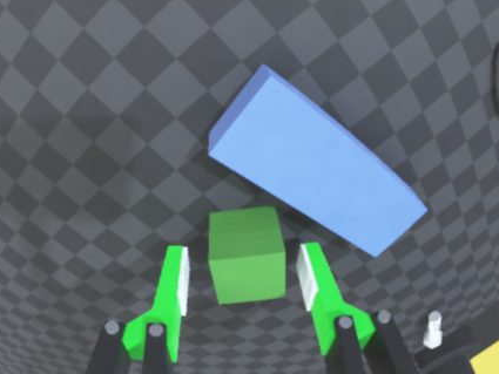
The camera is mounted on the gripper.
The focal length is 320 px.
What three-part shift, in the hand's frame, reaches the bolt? 156 millimetres right; 102 millimetres down; 2 millimetres forward
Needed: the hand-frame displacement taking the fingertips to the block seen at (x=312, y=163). 20 millimetres right; 51 millimetres up; 7 millimetres back
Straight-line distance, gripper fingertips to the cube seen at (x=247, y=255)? 25 millimetres
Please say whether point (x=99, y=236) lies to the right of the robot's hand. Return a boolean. False
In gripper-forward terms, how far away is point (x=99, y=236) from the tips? 11 millimetres
